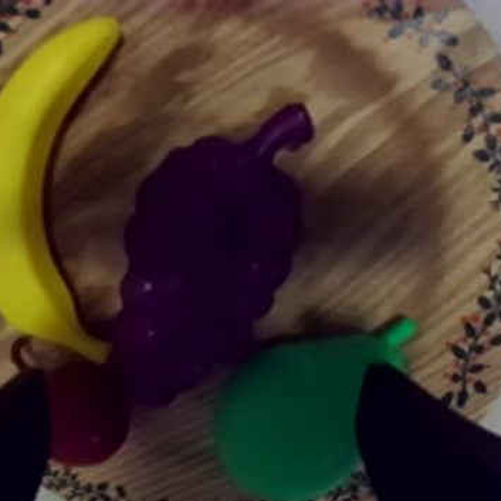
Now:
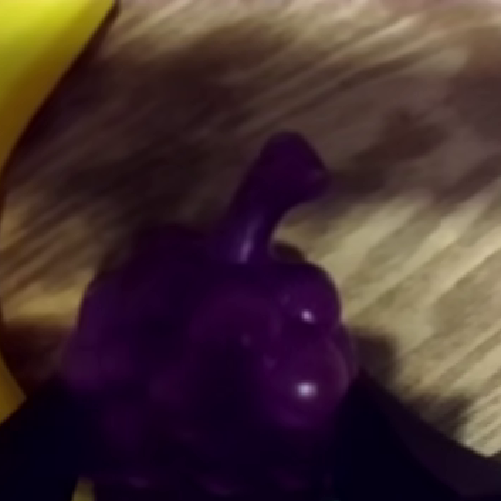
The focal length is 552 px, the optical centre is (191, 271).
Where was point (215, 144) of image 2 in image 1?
[175, 113]
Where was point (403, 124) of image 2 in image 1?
[281, 94]
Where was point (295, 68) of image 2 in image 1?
[217, 69]
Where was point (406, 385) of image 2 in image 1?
[306, 261]
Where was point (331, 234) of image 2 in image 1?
hidden
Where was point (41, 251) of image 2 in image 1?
[79, 182]
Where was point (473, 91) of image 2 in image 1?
[321, 71]
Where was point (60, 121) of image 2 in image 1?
[91, 105]
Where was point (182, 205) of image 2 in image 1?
[159, 149]
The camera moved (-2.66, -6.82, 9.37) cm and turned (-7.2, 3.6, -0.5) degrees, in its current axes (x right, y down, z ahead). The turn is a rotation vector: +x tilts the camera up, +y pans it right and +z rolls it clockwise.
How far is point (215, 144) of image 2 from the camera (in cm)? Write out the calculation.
Same point in image 1: (175, 113)
Lens distortion: small
Without the rotation = (175, 113) rotated by (7.2, -3.6, 0.5) degrees = (140, 34)
Shift in y = 34 - 144 = -110 px
Pixels from centre = 34 - 271 = -237 px
Depth = (focal length * move down - pixels from centre * move ahead) / shift = (552 * (-6.82) - (-237) * 9.37) / (-110) = (-3764.64 - (-2220.69)) / (-110) = -1543.95 / (-110) = 14.0 cm
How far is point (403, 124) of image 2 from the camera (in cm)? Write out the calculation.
Same point in image 1: (281, 94)
Lens distortion: too large to triangulate
Depth ≈ 12.5 cm
